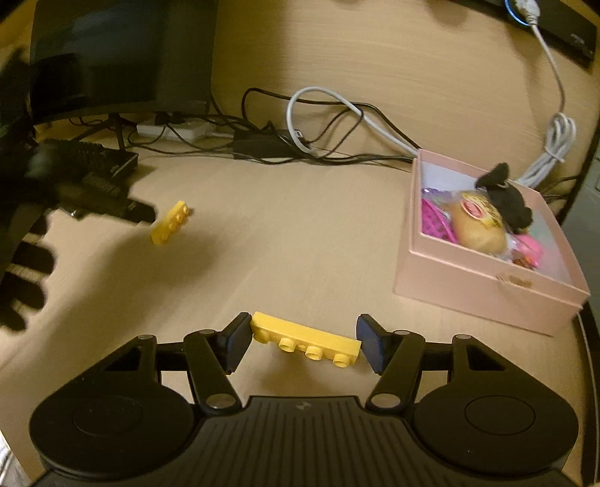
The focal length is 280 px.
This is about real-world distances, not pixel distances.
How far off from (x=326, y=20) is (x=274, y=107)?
0.180m

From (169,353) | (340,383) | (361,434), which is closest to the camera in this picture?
(361,434)

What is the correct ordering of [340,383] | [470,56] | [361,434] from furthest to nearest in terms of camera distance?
1. [470,56]
2. [340,383]
3. [361,434]

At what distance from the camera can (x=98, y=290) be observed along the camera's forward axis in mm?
201

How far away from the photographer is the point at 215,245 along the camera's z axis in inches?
9.97

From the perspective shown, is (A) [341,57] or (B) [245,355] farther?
(A) [341,57]

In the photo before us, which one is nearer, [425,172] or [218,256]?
[218,256]

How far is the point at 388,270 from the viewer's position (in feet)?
0.813

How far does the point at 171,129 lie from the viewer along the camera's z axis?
1.430 ft

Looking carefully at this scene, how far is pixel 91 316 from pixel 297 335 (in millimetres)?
186

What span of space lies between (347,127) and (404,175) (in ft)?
0.423

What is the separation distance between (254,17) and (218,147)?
0.247 metres

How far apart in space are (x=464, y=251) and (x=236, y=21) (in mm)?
501

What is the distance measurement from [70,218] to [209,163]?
8.41 inches

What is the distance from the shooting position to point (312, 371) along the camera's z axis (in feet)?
0.584

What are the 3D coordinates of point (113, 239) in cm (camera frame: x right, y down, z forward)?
(-20.5, -1.8, 24.8)

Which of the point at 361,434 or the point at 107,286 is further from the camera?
the point at 107,286

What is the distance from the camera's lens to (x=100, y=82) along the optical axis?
34.6 centimetres

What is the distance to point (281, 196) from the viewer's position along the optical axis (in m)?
0.321

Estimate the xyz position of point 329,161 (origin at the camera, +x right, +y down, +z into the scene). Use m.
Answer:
(0.033, -0.138, 0.392)

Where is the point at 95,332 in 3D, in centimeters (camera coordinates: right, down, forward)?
(-16.8, 6.0, 17.3)

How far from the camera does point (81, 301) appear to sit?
0.625 ft

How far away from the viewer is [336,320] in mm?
206
